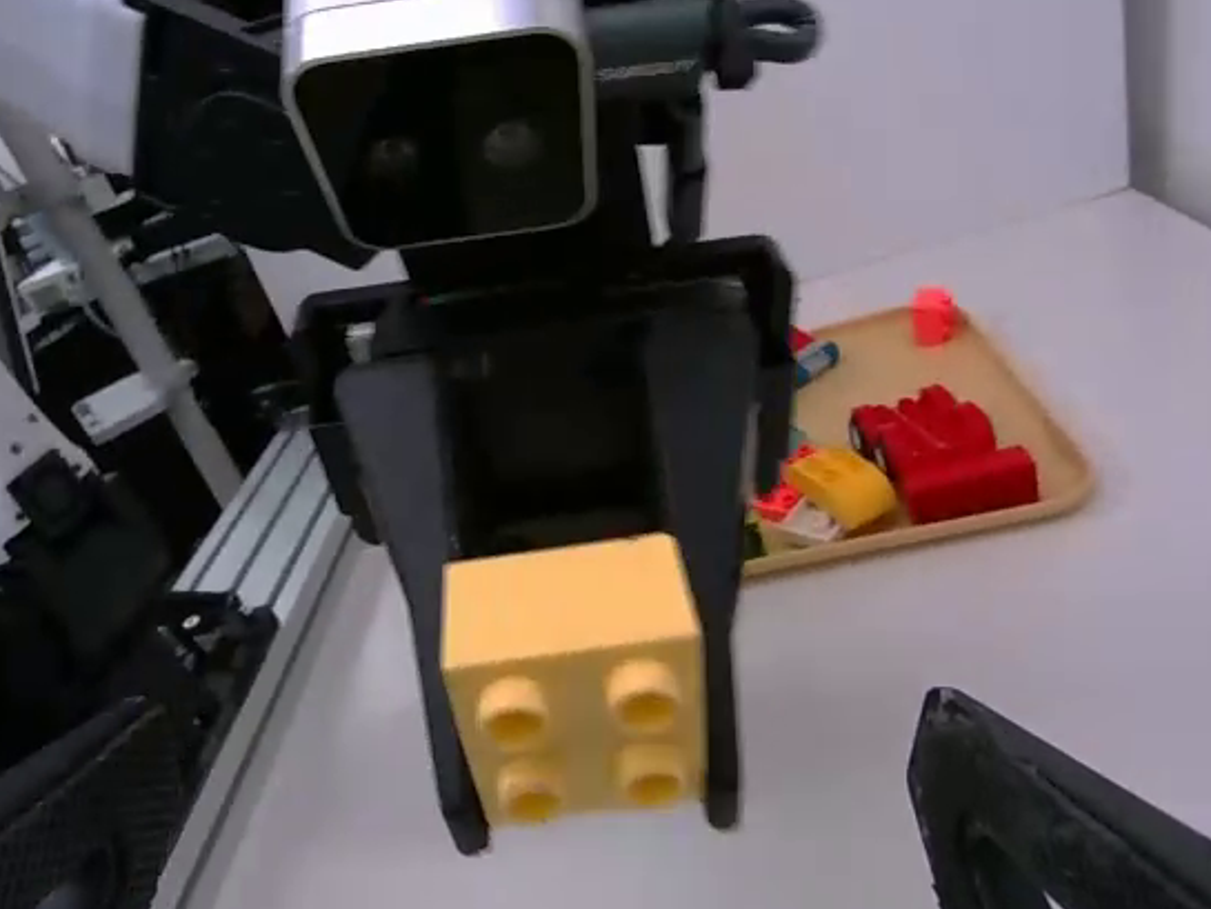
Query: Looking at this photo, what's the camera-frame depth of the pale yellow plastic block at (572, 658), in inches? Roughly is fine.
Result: 4 in.
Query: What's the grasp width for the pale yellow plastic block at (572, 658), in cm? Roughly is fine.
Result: 3 cm.
